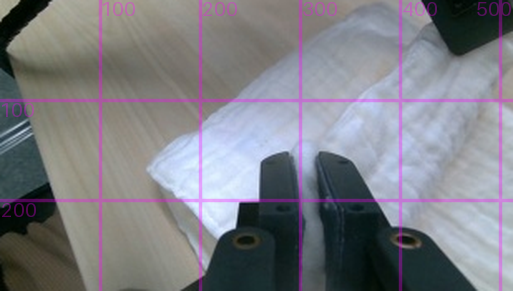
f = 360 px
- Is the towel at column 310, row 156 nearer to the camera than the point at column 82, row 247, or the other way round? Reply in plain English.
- The towel at column 310, row 156 sits closer.
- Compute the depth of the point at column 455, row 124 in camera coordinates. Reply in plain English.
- It's roughly 0.125 m from the lens.
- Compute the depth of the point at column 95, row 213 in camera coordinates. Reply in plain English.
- The camera is 0.180 m from the point at column 95, row 213.
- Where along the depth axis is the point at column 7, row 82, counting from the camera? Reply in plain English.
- Its depth is about 1.457 m.
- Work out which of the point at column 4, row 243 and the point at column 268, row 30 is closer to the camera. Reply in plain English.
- The point at column 268, row 30 is nearer the lens.
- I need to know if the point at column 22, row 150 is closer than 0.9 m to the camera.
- No.
